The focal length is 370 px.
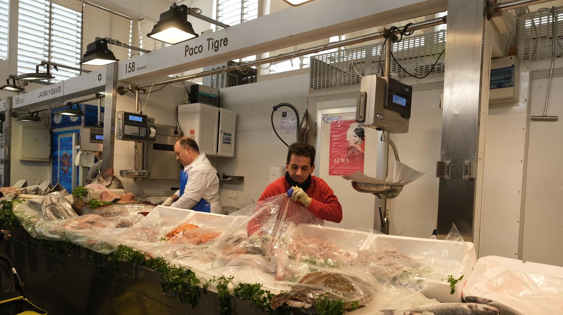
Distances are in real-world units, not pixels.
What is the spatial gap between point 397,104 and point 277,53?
5.54 meters

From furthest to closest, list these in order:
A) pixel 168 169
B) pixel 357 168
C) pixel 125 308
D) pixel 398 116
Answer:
1. pixel 168 169
2. pixel 357 168
3. pixel 398 116
4. pixel 125 308

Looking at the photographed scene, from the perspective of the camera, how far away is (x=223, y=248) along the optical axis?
7.18 ft

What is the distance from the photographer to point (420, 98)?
3955 mm

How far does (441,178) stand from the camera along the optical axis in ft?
8.30

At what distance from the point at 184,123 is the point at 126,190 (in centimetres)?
140

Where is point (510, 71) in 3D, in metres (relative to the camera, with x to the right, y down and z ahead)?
(2.02, -0.76, 3.31)

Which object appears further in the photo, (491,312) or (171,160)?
(171,160)

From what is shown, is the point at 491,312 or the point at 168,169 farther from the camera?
the point at 168,169

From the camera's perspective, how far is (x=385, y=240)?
224 cm

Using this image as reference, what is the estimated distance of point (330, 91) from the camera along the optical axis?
463 centimetres

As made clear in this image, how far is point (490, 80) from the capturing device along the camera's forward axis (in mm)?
3398

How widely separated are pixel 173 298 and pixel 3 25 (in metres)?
8.59

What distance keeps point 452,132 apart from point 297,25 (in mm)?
1583

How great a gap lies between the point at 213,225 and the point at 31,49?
26.4 feet

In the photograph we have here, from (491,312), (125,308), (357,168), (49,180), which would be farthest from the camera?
(49,180)

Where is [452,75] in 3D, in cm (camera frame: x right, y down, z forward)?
(115, -55, 252)

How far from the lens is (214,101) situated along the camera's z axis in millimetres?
6668

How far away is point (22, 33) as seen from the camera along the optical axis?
26.6 ft

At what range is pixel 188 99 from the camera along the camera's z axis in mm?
6477

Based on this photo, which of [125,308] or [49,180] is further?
[49,180]

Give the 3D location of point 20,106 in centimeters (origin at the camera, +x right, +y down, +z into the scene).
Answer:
(-532, -104, 764)

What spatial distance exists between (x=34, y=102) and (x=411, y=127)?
684 cm
